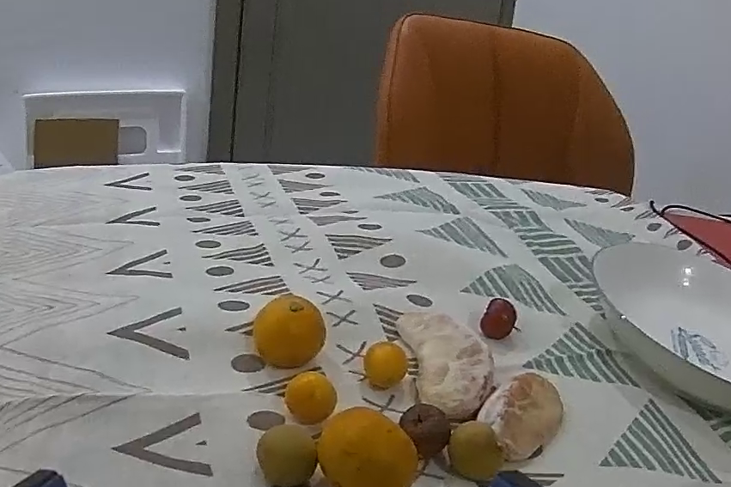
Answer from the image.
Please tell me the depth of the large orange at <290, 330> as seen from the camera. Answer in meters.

roughly 0.331m

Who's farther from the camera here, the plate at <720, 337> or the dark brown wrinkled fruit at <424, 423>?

the plate

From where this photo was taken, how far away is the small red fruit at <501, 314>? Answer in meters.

roughly 0.379m

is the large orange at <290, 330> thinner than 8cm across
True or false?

true

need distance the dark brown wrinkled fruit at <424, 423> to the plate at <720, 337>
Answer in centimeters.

roughly 29.8cm

